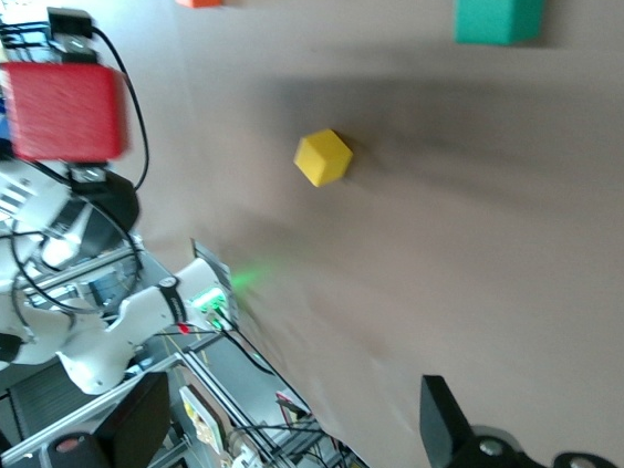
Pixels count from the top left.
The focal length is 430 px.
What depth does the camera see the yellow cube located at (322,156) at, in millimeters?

532

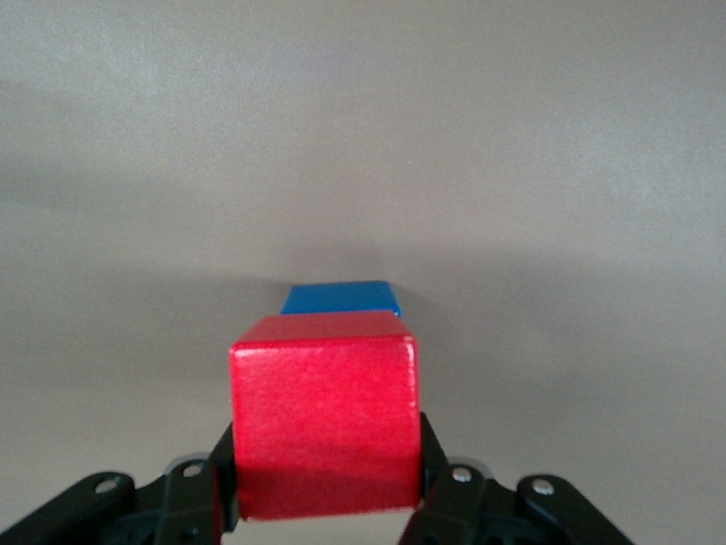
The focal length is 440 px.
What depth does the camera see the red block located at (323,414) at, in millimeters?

117

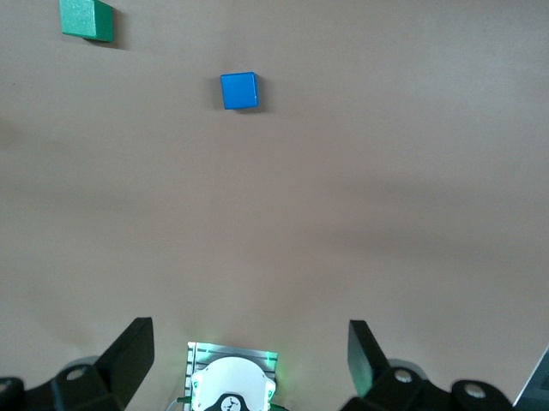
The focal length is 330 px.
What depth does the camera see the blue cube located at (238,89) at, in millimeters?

481

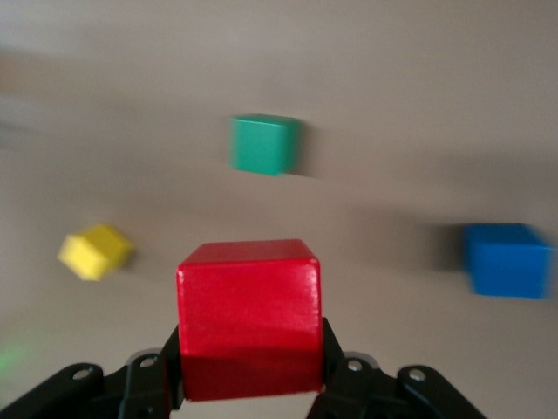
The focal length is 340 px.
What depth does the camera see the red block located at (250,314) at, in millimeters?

116

